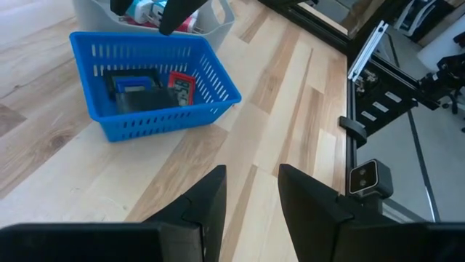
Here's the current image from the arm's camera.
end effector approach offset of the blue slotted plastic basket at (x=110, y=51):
17.9 cm.
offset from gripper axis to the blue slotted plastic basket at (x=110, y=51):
14.8 cm to the left, 5.2 cm up.
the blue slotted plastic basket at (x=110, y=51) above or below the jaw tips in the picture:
Above.
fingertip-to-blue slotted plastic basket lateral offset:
14.8 cm to the left.
